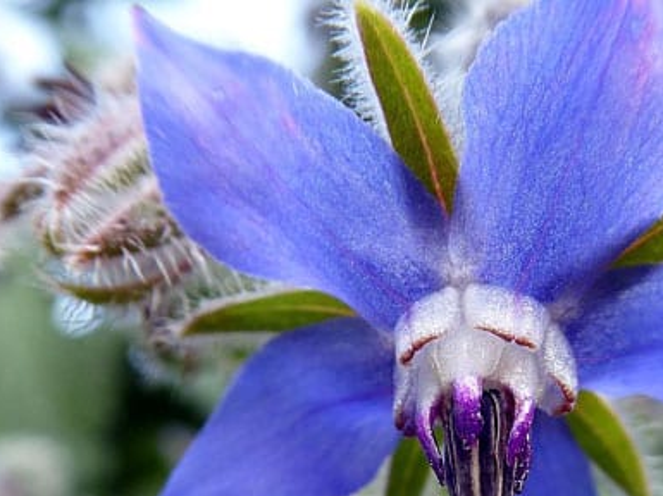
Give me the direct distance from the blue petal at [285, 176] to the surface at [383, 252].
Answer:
about 0.005 m
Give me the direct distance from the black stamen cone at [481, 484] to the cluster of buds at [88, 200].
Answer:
about 0.018 m
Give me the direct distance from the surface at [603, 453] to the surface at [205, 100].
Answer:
about 0.021 m
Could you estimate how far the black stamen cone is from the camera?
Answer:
about 0.060 m
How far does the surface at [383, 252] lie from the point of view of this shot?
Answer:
about 0.063 m
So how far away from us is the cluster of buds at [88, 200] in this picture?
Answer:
about 0.066 m
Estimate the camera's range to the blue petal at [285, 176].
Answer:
about 0.060 m
